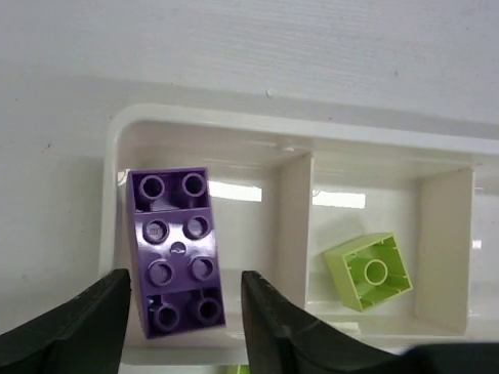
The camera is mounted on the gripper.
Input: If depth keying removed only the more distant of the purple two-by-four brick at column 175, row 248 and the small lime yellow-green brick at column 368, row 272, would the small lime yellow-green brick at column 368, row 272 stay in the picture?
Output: No.
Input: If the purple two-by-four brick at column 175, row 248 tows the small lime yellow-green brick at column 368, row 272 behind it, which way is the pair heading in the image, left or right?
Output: Left.
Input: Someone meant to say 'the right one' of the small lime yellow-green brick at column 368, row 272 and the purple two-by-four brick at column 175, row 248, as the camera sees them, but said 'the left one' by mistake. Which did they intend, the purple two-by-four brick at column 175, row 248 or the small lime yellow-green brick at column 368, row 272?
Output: The small lime yellow-green brick.
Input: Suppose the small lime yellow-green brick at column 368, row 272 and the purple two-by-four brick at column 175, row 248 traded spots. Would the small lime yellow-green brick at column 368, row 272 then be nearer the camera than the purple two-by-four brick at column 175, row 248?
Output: Yes.
